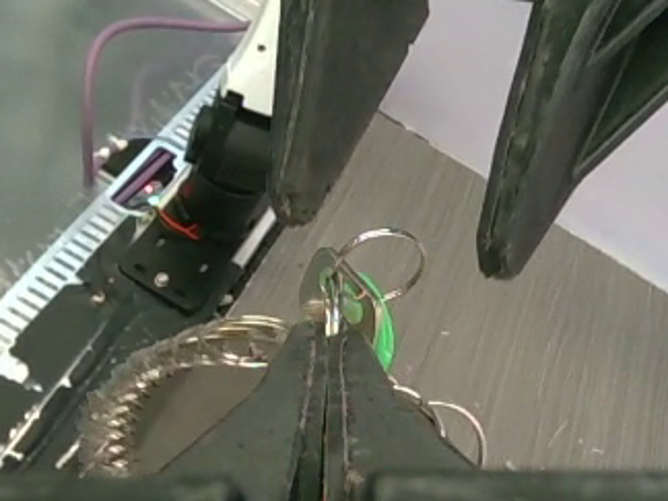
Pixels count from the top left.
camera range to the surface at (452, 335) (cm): 71.1
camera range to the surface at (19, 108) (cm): 67.1
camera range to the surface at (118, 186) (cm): 66.3
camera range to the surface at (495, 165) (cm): 14.0
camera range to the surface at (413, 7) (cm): 18.9
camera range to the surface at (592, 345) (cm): 77.0
